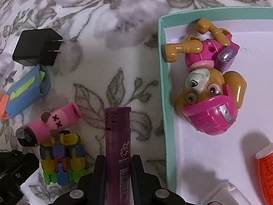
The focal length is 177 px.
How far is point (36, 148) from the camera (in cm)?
17.6
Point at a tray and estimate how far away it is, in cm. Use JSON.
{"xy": [165, 101], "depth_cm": 10.4}
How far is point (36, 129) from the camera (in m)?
0.126
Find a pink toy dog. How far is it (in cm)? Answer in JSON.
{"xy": [208, 87], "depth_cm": 8.8}
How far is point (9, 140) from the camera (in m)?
0.199
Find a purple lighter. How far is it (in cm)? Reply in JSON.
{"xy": [117, 156], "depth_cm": 11.0}
